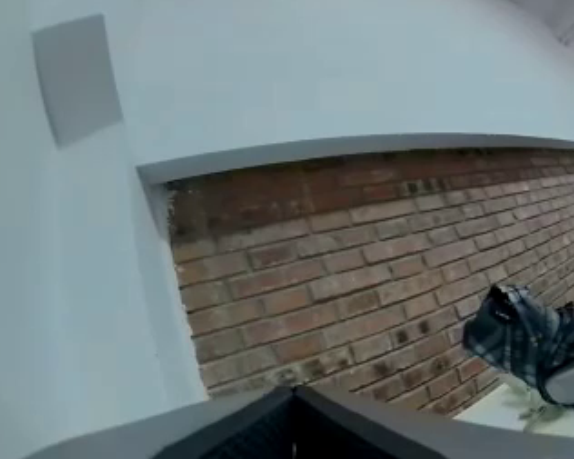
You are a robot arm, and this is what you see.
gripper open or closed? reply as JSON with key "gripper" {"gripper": "closed"}
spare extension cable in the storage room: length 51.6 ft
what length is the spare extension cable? The spare extension cable is 51.6 ft long.
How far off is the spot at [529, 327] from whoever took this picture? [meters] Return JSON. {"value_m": 0.159}
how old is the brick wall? Can't tell the wall's age from a photo.
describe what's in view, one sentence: A tilted view of a brick wall under a white overhang, with white wall on the left, a dark plaid fabric item at the right edge and dark gripper parts at the bottom.
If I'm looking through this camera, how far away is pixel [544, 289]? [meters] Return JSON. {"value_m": 0.831}
